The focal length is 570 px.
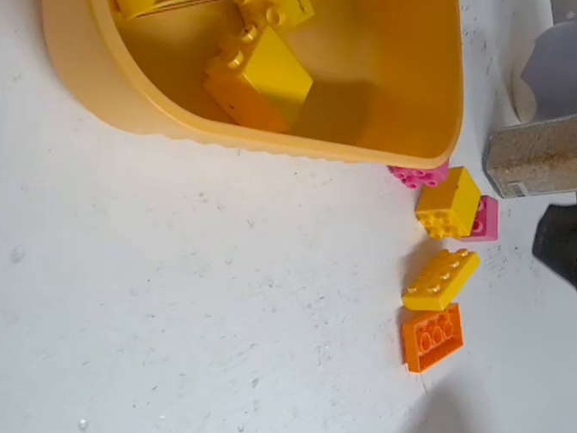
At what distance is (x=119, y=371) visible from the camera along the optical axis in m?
0.257

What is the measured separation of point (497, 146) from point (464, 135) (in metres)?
0.040

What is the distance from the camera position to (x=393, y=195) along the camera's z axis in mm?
410

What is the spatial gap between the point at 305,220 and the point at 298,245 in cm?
1.5

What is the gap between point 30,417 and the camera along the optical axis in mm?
232

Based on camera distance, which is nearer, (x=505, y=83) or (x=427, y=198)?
(x=427, y=198)

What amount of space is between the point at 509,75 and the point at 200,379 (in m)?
0.437

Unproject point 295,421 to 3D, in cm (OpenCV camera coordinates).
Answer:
(0.6, 10.8, 32.8)

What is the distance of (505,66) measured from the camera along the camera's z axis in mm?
557

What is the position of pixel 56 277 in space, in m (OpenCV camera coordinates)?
(-0.092, 0.023, 0.242)

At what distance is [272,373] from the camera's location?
318 mm

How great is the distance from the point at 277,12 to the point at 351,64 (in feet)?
0.319

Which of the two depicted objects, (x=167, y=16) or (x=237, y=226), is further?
(x=237, y=226)

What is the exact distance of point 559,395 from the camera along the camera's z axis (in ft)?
1.958

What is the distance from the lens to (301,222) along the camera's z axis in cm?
34.2

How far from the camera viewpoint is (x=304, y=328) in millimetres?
339

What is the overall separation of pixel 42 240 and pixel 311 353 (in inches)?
6.48

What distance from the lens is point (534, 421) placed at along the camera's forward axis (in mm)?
550

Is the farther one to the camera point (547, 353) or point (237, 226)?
point (547, 353)

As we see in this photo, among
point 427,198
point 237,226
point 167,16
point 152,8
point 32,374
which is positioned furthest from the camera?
point 427,198

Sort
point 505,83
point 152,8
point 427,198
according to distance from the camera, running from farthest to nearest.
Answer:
point 505,83
point 427,198
point 152,8

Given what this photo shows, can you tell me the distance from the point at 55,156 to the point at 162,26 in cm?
7.9

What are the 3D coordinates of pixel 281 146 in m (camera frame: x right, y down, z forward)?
(-0.002, -0.028, 0.244)
